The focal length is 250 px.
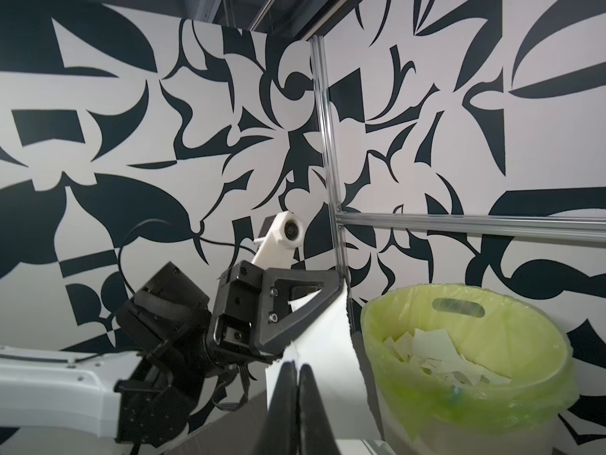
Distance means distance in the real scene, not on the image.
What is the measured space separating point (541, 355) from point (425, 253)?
1.036 feet

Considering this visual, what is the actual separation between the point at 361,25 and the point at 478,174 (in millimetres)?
473

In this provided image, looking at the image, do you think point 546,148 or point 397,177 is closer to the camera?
point 546,148

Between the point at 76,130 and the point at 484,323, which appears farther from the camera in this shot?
the point at 76,130

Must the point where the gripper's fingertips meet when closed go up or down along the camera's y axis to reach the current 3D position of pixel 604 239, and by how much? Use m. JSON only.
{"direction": "up", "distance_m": 0.035}

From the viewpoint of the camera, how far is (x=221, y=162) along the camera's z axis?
26.42 inches

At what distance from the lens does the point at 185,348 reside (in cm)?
26.2

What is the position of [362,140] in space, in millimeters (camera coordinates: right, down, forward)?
(176, -239, 752)

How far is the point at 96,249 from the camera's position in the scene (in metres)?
0.549

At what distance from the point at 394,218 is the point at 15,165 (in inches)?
32.36

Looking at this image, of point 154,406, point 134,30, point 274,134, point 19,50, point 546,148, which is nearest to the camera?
point 154,406

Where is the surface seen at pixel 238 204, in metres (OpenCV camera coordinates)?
(-0.179, -0.060, 0.707)

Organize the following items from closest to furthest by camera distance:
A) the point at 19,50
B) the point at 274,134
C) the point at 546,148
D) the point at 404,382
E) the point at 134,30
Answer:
the point at 404,382 → the point at 546,148 → the point at 19,50 → the point at 134,30 → the point at 274,134

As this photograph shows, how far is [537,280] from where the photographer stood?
480 mm

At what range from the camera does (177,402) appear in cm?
25.0

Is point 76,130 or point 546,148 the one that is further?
point 76,130

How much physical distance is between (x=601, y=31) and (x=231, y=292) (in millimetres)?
586

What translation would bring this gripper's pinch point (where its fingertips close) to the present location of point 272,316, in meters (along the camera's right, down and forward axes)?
(-0.025, 0.013, 0.103)

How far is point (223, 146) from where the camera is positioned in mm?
670

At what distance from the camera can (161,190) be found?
0.604 meters

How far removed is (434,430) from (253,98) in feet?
2.453

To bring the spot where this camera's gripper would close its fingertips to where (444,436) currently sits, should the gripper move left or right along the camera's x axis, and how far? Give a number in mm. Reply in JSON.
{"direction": "right", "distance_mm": 168}

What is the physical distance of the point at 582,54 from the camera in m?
0.374

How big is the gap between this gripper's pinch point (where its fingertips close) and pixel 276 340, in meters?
0.097

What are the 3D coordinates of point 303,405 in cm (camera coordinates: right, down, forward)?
(0.0, 4.6, 7.0)

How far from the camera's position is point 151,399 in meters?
0.251

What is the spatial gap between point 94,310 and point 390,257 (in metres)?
0.753
